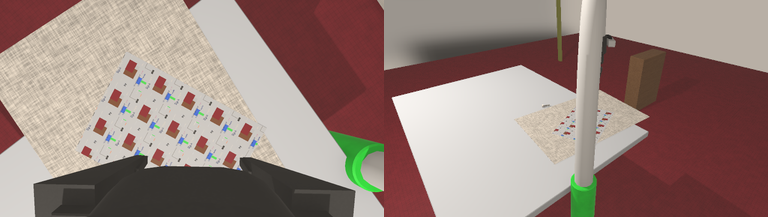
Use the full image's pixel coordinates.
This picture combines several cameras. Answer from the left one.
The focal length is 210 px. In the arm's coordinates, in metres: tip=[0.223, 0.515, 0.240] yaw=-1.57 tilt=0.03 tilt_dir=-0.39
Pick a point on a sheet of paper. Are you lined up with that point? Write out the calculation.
Sheet of paper: at (165, 123)
Going straight down, the gripper lands at: (192, 120)
Offset right in the image: about -0.051 m
Offset up in the image: about -0.005 m
Image right, in the arm's axes = (cos(yaw), sin(yaw)) = (cos(-1.57), sin(-1.57)) = (0.001, -1.000)
Image up, in the arm's axes = (-sin(yaw), cos(yaw)) = (1.000, 0.001)
Move = offset right * image right + offset up * image up = -0.051 * (0.001, -1.000) + (-0.005) * (1.000, 0.001) = (-0.005, 0.051) m
New position = tip + move = (0.223, 0.515) + (-0.005, 0.051) = (0.218, 0.566) m
Length of the move = sqrt((-0.005)^2 + 0.051^2) = 0.051 m
Lined up (within 0.02 m)? 0.051 >= 0.02, so no
